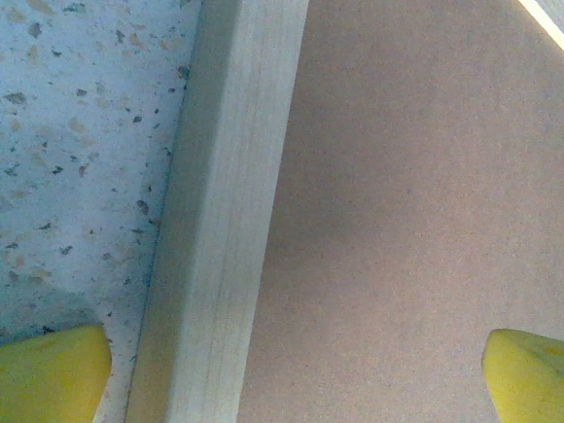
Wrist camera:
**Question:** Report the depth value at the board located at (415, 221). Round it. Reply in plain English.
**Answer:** That's 17 cm.

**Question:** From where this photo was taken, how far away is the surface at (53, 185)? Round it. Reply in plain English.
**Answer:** The camera is 9 cm from the surface at (53, 185).

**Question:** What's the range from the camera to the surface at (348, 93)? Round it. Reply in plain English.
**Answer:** 14 cm from the camera.

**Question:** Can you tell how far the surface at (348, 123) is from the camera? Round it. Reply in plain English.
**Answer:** Somewhere near 14 cm.

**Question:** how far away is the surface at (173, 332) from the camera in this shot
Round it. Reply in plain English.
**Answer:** I'd estimate 9 cm.

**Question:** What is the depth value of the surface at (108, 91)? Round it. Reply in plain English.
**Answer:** Close to 9 cm.

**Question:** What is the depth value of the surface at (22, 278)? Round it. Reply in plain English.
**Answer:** I'd estimate 9 cm.

